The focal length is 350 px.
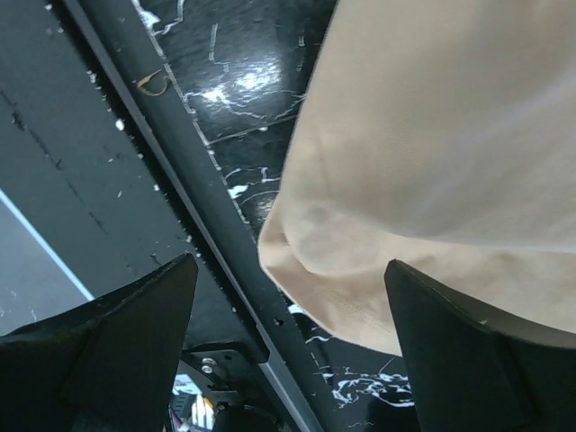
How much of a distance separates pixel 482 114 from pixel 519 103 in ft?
0.052

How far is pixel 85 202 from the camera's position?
24.0 cm

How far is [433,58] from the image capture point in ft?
0.519

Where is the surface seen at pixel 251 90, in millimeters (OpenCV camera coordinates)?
(-21, -67, 183)

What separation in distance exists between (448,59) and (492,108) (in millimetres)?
32

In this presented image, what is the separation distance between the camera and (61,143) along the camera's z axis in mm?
217

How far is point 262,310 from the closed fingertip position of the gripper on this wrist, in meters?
0.161

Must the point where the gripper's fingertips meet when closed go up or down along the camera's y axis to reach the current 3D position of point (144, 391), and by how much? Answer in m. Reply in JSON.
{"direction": "down", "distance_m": 0.029}

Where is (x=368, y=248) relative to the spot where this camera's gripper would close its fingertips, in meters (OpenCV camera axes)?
(0.049, -0.002, 0.067)

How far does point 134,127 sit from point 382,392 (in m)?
0.289

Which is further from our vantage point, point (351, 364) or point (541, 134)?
point (351, 364)

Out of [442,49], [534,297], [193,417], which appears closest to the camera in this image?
[442,49]

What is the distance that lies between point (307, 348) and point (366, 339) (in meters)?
0.102

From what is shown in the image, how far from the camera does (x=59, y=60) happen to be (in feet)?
0.622

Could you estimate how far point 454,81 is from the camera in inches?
6.40

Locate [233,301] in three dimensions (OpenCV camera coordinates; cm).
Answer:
(-4.6, 6.4, 27.9)

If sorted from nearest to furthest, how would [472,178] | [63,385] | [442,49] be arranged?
[63,385], [442,49], [472,178]

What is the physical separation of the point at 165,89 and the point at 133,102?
2.2 centimetres

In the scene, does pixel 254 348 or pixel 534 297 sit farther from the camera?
pixel 254 348

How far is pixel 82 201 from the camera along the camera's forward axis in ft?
0.788

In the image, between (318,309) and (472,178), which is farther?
(318,309)

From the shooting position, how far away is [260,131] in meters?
0.194

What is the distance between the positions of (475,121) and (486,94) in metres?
0.013

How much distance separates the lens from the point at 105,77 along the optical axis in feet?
0.646

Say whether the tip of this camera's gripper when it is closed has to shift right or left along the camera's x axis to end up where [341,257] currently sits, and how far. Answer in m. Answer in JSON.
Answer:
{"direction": "right", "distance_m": 0.032}

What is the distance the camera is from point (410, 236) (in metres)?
0.209

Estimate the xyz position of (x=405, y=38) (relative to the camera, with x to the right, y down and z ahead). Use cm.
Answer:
(5.0, -8.0, 15.5)
